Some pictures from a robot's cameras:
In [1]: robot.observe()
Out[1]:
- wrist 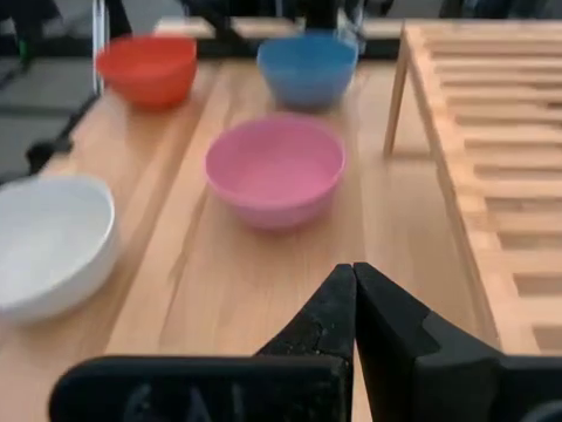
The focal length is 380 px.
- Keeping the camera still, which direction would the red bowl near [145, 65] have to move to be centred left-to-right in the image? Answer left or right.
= right
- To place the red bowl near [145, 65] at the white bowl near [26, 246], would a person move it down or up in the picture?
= down
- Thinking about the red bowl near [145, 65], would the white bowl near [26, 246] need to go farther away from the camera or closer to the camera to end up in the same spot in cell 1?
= farther
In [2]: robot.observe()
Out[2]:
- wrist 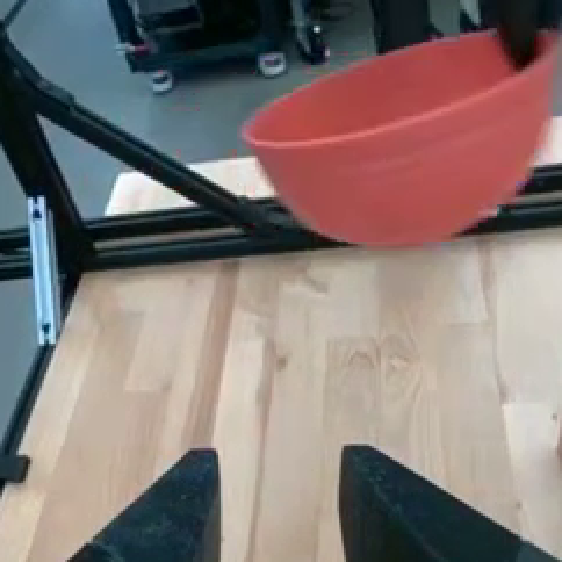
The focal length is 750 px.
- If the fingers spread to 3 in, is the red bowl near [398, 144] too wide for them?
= Yes
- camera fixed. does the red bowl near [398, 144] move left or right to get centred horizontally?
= left
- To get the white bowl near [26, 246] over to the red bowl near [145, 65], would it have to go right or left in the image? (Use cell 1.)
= right
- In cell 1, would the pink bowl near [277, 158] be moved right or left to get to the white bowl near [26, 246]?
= left
